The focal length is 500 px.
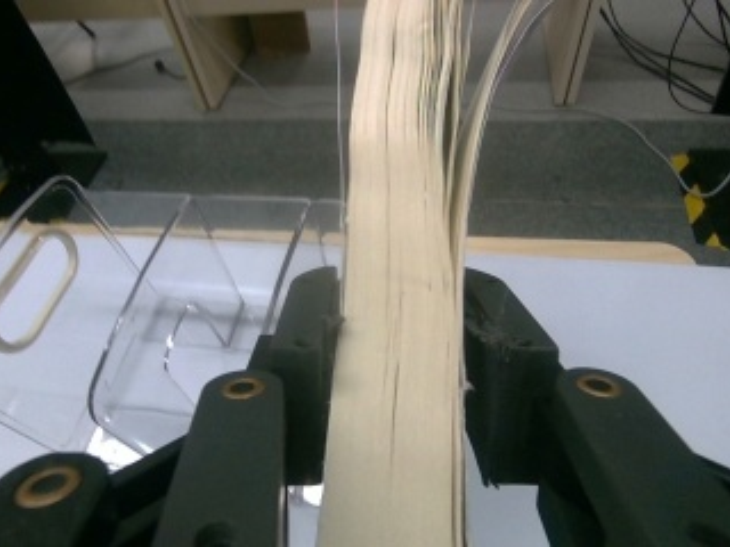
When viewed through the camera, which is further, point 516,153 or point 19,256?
point 516,153

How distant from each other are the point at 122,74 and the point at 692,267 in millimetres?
2088

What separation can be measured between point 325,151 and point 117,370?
130.8 centimetres

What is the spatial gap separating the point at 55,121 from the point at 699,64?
1974 mm

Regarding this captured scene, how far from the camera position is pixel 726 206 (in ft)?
4.051

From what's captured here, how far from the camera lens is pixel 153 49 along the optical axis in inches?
77.79

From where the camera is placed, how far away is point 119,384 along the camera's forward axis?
0.258 m

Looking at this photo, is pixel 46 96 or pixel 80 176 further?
pixel 80 176

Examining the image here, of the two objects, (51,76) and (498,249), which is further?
(51,76)

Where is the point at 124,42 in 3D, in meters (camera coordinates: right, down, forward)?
(-1.013, -0.975, 2.042)

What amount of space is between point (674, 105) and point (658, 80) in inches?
5.09

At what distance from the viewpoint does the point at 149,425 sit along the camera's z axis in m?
0.276

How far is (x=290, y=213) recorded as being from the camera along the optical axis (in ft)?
0.984

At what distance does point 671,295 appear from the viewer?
0.374 meters

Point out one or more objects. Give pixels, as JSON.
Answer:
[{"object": "clear rack", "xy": [151, 308]}, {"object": "held book", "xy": [402, 283]}]

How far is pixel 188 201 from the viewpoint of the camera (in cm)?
30.0

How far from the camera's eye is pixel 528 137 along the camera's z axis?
147.0 centimetres

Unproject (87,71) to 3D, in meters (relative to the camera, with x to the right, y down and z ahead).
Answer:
(-1.113, -0.811, 1.944)
